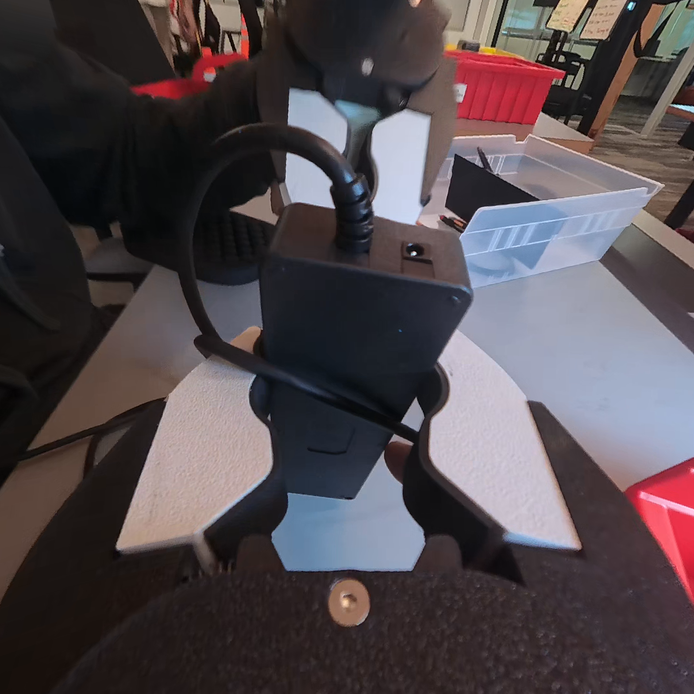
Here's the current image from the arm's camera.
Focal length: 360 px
The actual distance between the point at [167, 553] and the point at [55, 476] is close to 22.0 cm.
The real-world distance between the point at [93, 523] and the point at [419, 533] is approximately 18.9 cm.
The point at [55, 476] lies at roughly 21.7 cm from the camera.
The scene depth at the point at [406, 242] is 8.0 cm.
